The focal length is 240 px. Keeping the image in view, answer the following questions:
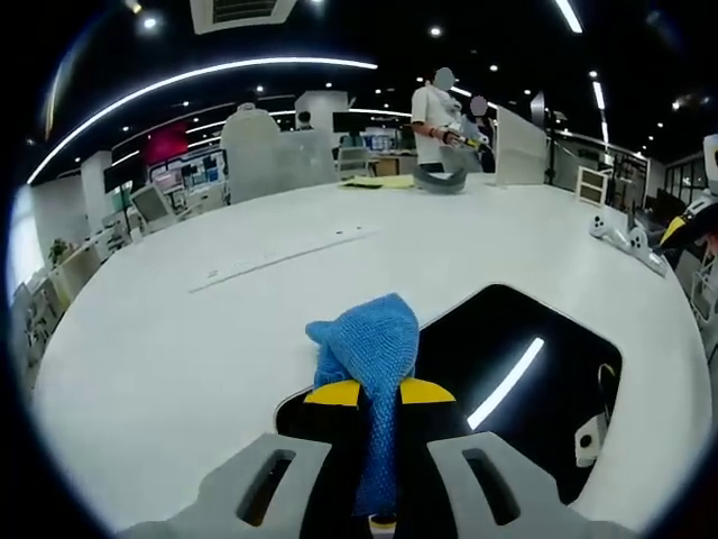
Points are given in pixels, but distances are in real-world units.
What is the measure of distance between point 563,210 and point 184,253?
1.01 m

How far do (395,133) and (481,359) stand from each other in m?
6.35

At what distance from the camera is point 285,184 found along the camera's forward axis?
85.5cm

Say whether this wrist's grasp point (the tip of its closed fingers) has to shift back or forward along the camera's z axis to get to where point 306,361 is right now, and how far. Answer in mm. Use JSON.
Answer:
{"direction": "forward", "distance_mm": 29}

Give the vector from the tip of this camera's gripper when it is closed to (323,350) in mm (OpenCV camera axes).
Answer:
(-25, -7, 7)

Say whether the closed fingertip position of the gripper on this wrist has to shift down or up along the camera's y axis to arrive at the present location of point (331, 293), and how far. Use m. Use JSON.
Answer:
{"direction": "up", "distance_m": 0.033}

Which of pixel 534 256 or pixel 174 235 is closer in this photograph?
pixel 534 256

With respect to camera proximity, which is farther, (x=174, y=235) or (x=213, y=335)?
(x=174, y=235)

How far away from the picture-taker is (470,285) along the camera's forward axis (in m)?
0.22

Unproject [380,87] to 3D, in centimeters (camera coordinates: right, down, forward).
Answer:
(24.4, -485.0, 474.1)

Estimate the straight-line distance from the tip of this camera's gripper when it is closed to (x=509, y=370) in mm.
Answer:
93

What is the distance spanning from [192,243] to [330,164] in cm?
71.5

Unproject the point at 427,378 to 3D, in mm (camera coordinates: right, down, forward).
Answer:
(34, 62, 130)

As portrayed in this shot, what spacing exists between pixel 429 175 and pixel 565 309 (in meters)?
0.56

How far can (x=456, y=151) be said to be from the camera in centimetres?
131.0

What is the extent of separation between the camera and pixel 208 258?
31.9cm

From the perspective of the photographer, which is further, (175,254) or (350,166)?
(350,166)

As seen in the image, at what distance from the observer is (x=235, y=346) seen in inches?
6.41

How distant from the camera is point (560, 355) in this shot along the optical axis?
128 mm

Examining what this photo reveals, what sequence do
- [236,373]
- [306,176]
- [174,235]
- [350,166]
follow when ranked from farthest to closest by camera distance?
[350,166], [306,176], [174,235], [236,373]

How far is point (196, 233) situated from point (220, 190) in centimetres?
216.6

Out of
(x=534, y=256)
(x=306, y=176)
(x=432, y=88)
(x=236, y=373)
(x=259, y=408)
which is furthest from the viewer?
(x=432, y=88)

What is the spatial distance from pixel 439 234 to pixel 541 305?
201 millimetres

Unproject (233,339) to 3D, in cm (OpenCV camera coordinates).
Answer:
(-11.5, 5.4, 16.9)

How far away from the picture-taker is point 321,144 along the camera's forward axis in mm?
906

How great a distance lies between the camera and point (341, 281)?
243 millimetres

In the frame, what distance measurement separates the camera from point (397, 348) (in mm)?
112
